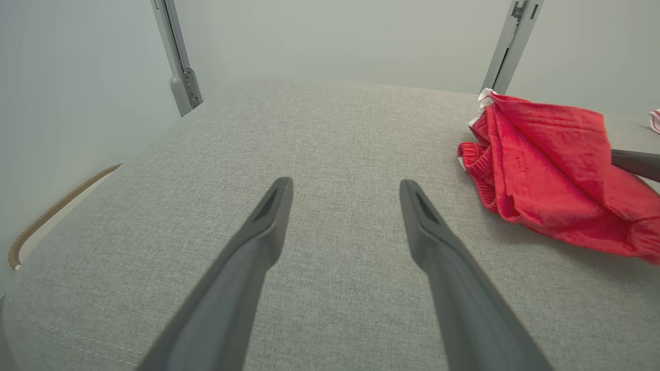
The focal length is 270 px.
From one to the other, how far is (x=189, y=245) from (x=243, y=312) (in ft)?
0.58

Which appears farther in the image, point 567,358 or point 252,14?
point 252,14

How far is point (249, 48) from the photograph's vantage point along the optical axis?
832mm

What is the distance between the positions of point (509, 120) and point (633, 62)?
2.675 ft

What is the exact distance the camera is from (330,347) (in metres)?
0.18

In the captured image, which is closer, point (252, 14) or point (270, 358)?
point (270, 358)

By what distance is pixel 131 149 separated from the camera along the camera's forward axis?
26.93 inches

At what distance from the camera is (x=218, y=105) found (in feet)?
1.36

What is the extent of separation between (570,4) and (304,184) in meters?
0.85

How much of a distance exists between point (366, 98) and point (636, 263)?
35.4cm

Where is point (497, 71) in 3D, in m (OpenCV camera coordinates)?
(0.487, -0.332, 0.740)

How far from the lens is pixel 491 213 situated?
23.8cm

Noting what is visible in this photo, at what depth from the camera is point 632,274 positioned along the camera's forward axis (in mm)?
197

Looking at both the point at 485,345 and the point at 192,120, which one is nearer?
the point at 485,345

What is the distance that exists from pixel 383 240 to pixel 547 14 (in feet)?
2.68

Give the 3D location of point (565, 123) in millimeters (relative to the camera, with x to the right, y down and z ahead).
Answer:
(204, -54, 218)

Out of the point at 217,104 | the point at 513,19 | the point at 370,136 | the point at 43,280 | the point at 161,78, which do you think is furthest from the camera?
the point at 161,78

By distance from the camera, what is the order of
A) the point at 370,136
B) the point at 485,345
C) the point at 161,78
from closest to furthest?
the point at 485,345, the point at 370,136, the point at 161,78

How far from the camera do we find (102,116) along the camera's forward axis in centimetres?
59.2

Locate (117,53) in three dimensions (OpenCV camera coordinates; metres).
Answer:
(-0.493, -0.306, 0.603)

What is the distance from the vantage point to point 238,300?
66mm

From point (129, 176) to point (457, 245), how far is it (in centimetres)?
32.8

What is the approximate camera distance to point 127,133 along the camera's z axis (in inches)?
26.19
